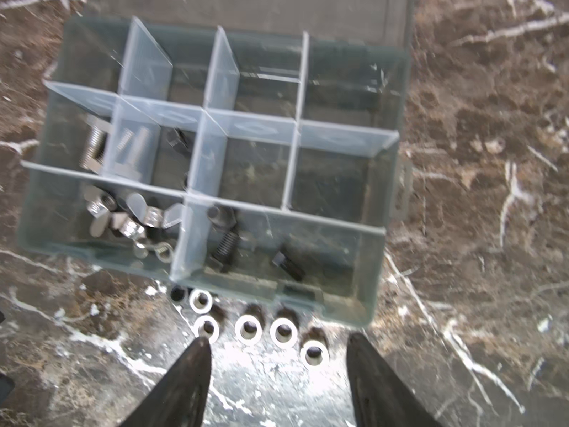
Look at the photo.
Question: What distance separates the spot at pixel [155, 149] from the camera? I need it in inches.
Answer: 9 in

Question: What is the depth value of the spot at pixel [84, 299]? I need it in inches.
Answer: 10 in

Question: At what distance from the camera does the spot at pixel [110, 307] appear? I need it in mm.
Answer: 239 mm

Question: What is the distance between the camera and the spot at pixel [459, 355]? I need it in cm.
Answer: 21 cm

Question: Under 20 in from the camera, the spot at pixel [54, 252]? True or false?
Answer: true

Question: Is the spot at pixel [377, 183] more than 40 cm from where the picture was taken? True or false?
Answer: false

